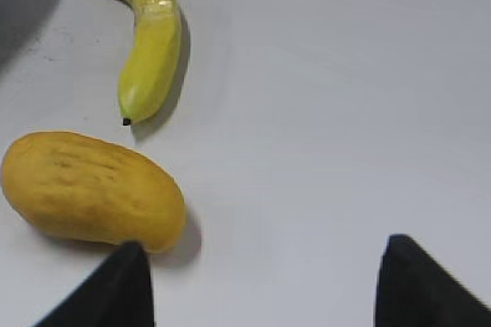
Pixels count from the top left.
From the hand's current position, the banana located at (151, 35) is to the left.
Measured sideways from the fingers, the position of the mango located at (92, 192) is 3.6 inches left.
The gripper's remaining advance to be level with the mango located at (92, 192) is 7.8 inches.
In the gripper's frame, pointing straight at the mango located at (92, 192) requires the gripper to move down.
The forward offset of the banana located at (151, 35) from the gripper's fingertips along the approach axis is 13.1 inches.
